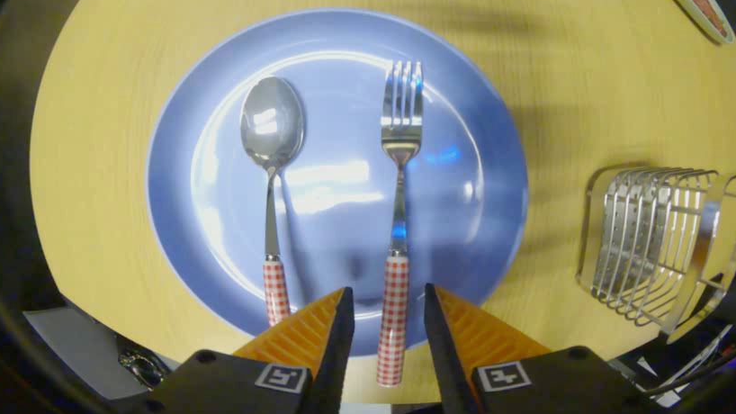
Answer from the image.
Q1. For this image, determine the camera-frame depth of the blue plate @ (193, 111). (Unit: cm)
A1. ~14.1 centimeters.

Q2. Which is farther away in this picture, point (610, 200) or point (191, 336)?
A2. Point (191, 336).

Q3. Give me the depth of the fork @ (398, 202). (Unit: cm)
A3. ~15.0 centimeters.

